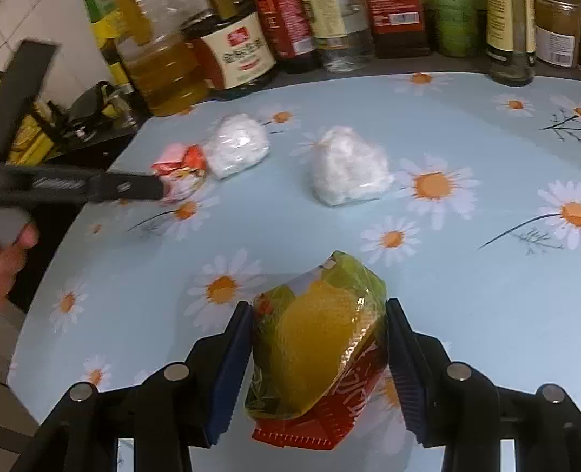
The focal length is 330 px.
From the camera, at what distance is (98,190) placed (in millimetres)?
169

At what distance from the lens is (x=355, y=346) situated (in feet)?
0.328

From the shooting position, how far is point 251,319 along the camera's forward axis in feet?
0.377

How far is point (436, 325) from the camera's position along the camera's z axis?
16.0cm

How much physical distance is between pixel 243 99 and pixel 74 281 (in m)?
0.288

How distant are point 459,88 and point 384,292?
26.1 centimetres

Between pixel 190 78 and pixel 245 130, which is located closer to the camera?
pixel 245 130

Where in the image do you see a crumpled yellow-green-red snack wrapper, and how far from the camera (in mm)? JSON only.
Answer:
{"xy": [315, 350], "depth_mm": 101}

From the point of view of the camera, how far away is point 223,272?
231 mm

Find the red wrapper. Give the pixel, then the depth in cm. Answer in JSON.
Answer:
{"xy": [182, 167], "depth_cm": 28.3}

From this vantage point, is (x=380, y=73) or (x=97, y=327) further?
(x=380, y=73)

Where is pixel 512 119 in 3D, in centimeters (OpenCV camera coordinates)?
(18.9, -10.0, 22.6)

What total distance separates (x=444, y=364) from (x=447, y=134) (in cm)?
21.6

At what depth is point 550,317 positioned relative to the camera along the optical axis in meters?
0.135

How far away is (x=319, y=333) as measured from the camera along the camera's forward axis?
10.2 centimetres

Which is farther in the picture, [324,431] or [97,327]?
[97,327]

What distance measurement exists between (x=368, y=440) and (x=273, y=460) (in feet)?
0.167

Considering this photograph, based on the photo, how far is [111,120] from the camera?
0.544 m

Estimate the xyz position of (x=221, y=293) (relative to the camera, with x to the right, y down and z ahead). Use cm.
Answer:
(-4.7, 3.9, 22.0)
